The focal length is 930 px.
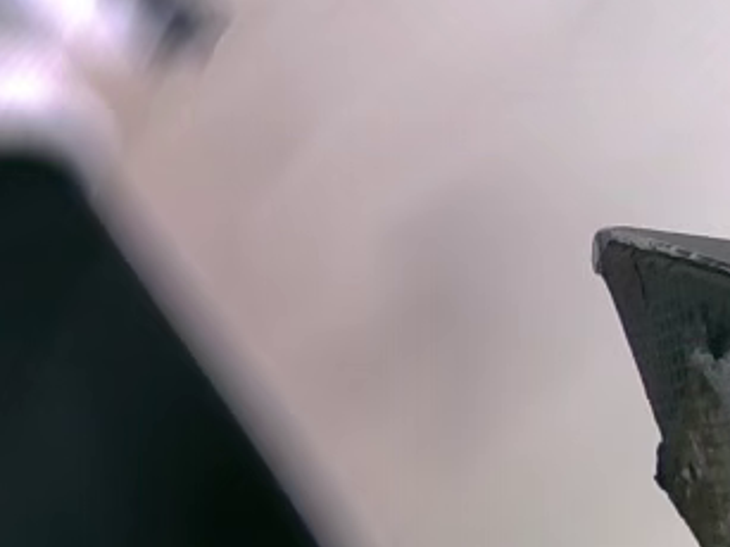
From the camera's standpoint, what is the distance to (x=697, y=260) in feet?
0.296

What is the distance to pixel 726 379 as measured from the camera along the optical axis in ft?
0.279

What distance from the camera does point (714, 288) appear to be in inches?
3.43

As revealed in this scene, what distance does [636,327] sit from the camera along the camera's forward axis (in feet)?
0.336

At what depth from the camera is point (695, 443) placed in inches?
3.59
